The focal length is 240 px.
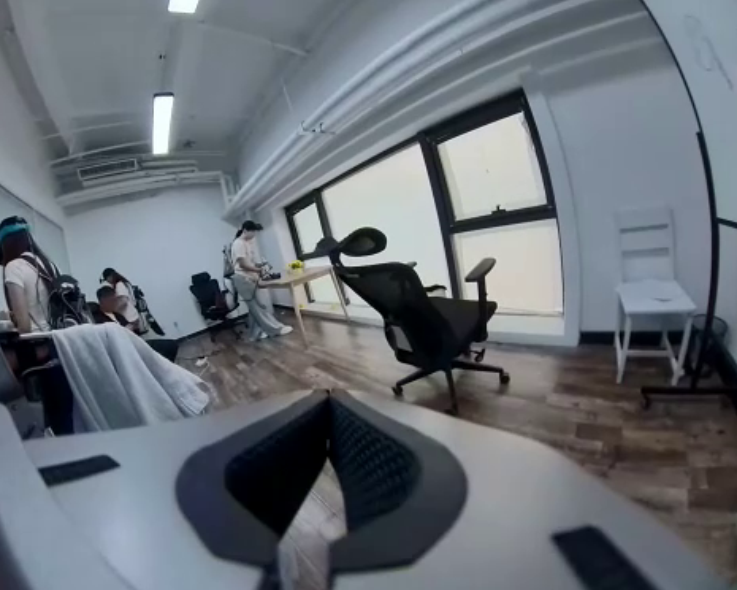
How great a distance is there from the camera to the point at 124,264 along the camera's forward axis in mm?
2547

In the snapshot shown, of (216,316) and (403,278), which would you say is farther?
(216,316)

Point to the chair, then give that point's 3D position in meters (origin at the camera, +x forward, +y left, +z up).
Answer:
(427,317), at (1.002, -0.245, -0.096)

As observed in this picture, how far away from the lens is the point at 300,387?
5.614 ft

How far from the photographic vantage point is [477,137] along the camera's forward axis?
5.260ft

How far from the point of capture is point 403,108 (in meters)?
1.591

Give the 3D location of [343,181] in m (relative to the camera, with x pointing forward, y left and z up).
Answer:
(2.663, 0.278, 1.359)

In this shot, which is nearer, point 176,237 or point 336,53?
point 336,53

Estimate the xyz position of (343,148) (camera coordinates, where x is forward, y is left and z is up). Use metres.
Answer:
(2.111, 0.217, 1.455)

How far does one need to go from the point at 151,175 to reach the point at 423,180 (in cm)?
380.1

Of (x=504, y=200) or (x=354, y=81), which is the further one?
(x=504, y=200)

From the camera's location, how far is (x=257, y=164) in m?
2.995

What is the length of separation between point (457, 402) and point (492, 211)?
1434mm

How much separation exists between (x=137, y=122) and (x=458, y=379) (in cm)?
435.8

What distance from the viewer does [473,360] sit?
1.442 metres

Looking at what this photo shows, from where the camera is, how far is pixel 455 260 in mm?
2083

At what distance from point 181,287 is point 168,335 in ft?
2.739

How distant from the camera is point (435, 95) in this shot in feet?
4.617
